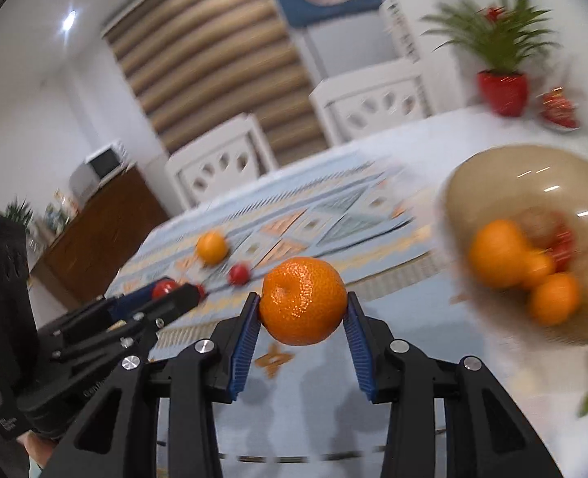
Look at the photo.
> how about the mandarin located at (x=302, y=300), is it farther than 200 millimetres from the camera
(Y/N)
N
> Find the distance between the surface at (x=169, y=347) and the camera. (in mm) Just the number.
303
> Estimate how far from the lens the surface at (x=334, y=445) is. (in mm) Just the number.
144
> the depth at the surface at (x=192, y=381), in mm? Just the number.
61
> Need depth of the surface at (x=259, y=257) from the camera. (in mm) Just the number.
371
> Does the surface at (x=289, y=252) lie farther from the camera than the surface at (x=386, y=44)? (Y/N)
N
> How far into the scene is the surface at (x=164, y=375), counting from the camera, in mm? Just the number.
67
